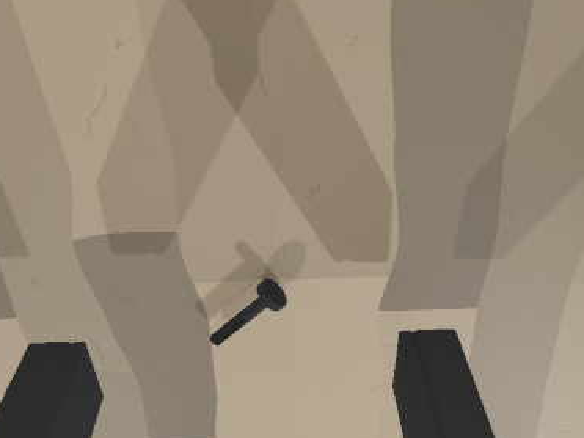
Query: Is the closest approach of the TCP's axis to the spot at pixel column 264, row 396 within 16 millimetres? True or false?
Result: false
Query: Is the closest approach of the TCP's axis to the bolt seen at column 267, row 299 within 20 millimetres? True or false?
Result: true
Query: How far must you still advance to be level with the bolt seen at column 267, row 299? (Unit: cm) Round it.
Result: 1 centimetre
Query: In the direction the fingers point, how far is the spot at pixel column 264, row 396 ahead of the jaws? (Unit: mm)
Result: 15 millimetres
